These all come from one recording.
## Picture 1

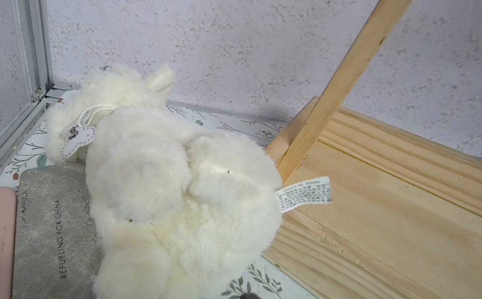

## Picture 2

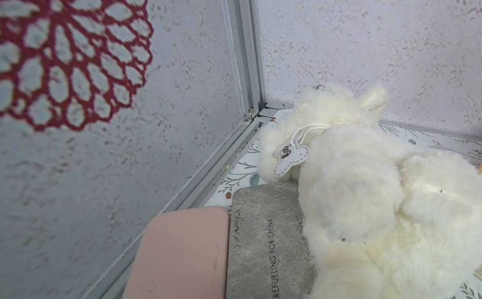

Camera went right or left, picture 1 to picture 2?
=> Left.
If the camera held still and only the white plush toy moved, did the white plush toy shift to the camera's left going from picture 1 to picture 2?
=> No.
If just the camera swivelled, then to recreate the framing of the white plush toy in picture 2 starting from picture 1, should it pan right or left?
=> Left.
